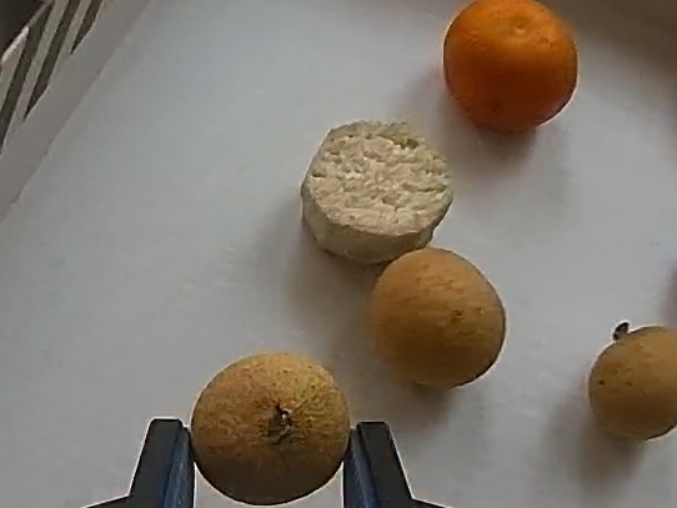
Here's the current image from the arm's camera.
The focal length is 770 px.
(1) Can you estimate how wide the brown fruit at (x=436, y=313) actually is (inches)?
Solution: 1.1 in
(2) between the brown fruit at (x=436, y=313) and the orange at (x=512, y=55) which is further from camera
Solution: the orange
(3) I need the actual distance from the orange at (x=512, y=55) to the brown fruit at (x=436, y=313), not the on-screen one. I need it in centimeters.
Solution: 6.7 cm
